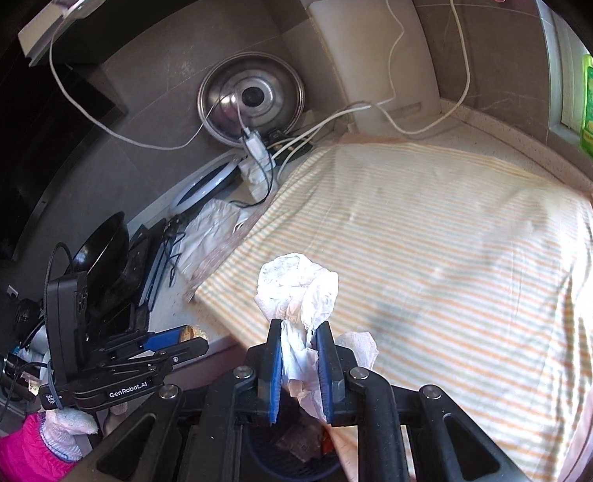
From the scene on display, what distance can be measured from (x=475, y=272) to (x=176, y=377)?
521 mm

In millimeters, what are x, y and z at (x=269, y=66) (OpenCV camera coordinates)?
(-77, -497, 553)

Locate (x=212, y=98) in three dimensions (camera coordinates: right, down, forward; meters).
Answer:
(-0.229, -0.400, 0.558)

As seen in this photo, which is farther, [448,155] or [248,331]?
[448,155]

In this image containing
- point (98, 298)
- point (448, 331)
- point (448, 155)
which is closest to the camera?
point (448, 331)

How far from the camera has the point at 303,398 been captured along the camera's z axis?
0.11m

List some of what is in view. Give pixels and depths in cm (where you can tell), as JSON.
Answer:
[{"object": "crumpled white tissue", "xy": [298, 285], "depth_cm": 13.4}, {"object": "knitted glove", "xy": [68, 422]}, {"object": "round steel lid", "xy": [251, 100], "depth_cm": 57.2}]

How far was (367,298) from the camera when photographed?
253 mm

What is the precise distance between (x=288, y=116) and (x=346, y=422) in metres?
0.72

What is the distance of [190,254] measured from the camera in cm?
46.6

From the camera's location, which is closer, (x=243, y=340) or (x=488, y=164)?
(x=243, y=340)

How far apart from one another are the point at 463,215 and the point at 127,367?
414mm

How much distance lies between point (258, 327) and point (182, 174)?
0.61m

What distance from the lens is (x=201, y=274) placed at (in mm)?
387

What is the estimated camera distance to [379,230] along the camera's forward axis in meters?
0.31

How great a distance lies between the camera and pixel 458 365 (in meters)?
0.16

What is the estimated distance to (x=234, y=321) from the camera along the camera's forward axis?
29.2cm

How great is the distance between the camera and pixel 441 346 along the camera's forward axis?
0.18m
